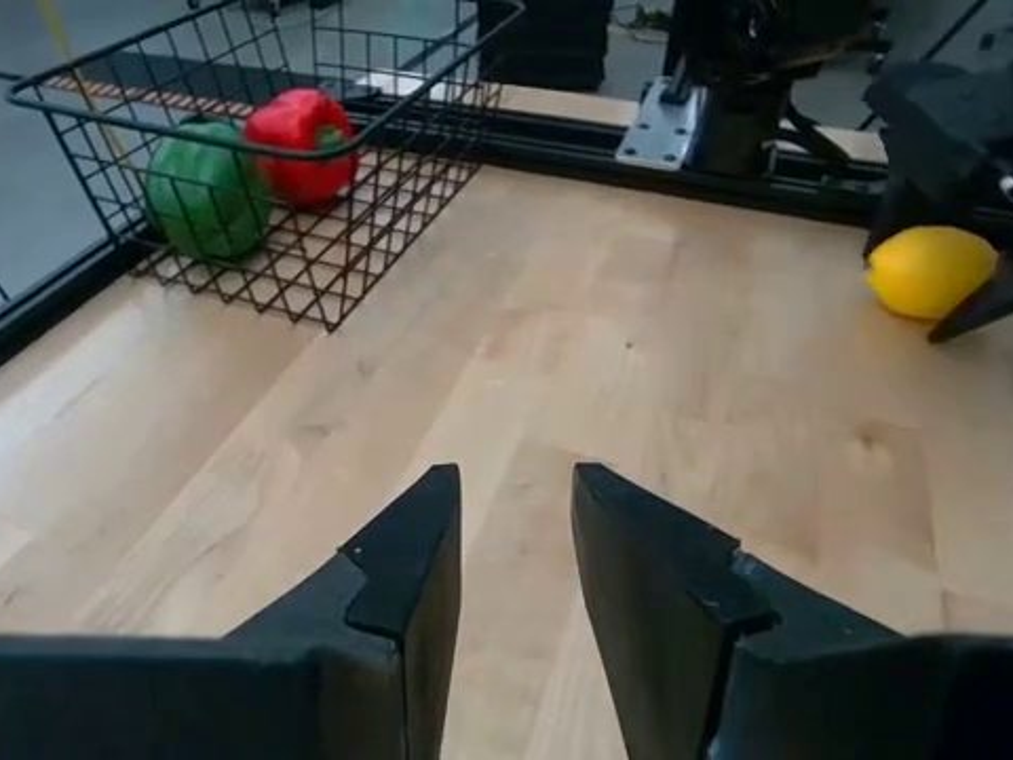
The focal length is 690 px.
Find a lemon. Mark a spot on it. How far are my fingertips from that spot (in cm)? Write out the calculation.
Where the fingertips would meet: pixel (517, 507), depth ≈ 11.0 cm
Lemon: pixel (929, 264), depth ≈ 37.6 cm
Forward = object depth - fingertip depth = 37.6 - 11.0 = 26.6 cm
Right of the fingertips ≈ 25.4 cm
Down from the fingertips ≈ -8.7 cm
Distance = sqrt(forward^2 + right^2 + down^2) = sqrt(26.6^2 + 25.4^2 + (-8.7)^2) = 37.8 cm
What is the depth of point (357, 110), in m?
0.627
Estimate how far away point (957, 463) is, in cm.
32.9
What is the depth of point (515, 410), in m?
0.361
